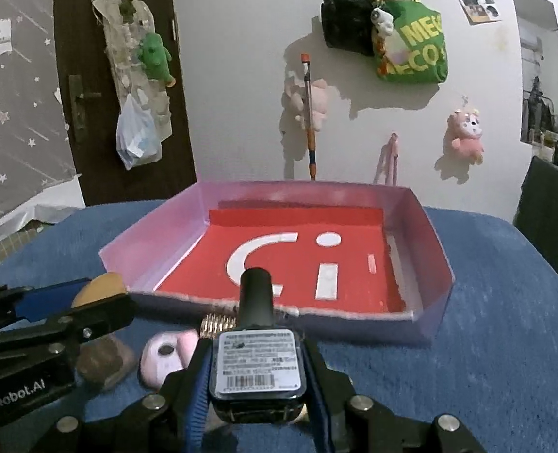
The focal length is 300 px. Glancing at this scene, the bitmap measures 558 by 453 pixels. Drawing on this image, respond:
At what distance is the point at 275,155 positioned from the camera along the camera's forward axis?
1.516m

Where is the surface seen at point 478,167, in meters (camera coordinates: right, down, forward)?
(0.992, -0.332, 1.229)

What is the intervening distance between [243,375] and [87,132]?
1123mm

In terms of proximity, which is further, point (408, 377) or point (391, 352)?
point (391, 352)

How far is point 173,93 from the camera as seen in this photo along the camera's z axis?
4.520 ft

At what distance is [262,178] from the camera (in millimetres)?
1593

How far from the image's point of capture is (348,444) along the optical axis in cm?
5.8

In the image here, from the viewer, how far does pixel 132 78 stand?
3.372 feet

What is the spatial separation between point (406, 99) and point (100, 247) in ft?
4.415

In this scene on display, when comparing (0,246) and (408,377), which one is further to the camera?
(0,246)

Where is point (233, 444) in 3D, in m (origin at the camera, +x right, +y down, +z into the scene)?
(-0.027, 0.138, 0.150)

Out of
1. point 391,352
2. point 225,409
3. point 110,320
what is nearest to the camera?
point 225,409

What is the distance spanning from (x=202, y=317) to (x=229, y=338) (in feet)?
0.524

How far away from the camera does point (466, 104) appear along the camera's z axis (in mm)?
1125

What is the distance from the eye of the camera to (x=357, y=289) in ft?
0.954

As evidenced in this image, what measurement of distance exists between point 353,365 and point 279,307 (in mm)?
74

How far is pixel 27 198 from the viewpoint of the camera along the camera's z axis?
2.061 ft

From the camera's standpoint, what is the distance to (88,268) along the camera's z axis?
365mm

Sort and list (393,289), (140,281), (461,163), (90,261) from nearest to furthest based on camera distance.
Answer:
(393,289)
(140,281)
(90,261)
(461,163)

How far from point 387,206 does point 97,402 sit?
1.330ft

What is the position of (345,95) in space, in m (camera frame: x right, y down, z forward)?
(0.315, -0.623, 1.288)

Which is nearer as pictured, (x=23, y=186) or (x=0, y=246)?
(x=0, y=246)

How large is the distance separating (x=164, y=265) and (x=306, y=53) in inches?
50.30
